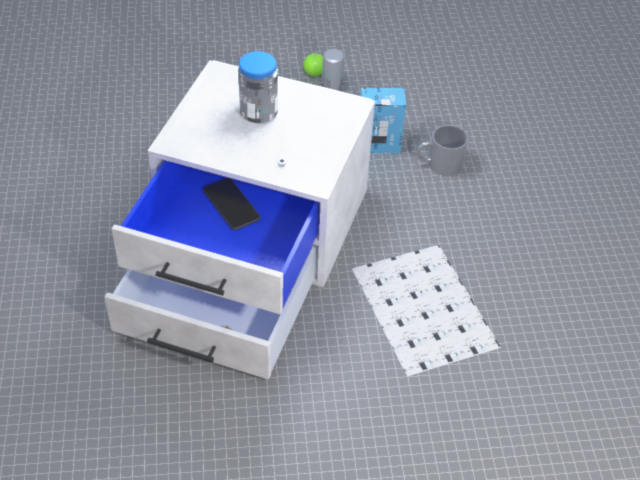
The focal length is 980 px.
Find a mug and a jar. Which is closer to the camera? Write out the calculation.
Mug: pixel (446, 150), depth ~ 227.1 cm
Jar: pixel (258, 87), depth ~ 195.2 cm
Compare the depths: 195.2 < 227.1
Closer to the camera: jar
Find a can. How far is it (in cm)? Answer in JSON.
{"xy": [333, 69], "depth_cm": 241.6}
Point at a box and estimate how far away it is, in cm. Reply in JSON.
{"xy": [387, 118], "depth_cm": 229.3}
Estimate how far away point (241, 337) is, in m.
1.842
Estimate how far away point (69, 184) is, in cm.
227.5
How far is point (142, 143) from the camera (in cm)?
237.6
